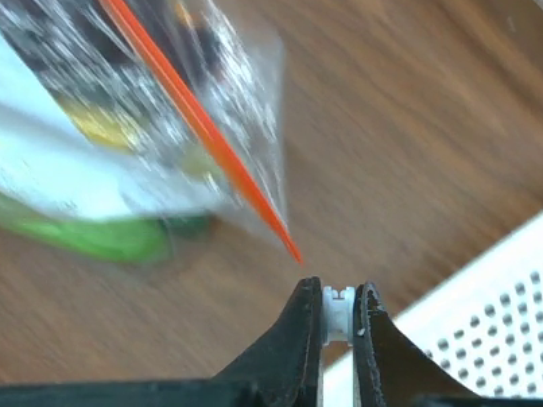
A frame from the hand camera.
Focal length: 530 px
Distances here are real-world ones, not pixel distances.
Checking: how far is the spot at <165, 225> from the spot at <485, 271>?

191 millimetres

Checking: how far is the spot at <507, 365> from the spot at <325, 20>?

246 millimetres

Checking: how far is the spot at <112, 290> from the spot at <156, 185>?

177 millimetres

